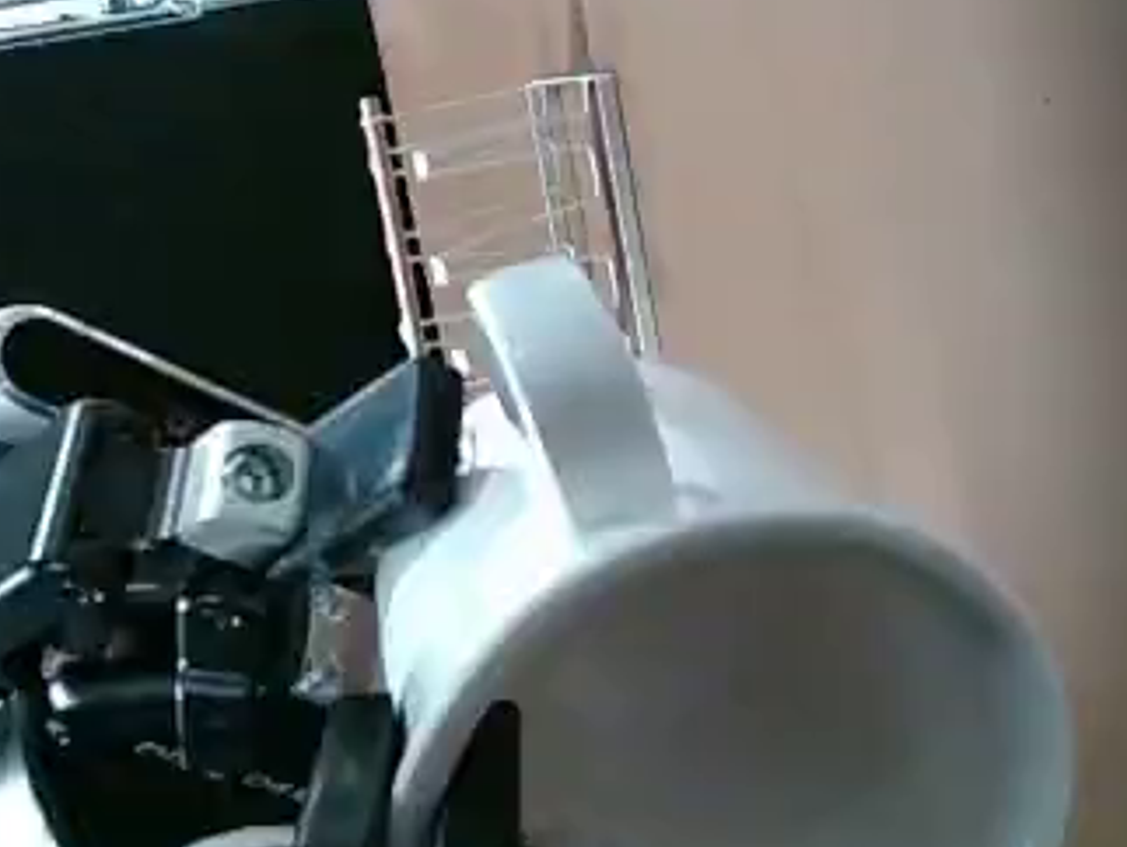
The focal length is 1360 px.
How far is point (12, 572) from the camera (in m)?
0.24
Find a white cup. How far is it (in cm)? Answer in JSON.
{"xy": [764, 684], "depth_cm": 17.7}
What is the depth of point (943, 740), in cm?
17.1
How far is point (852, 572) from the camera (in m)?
0.17
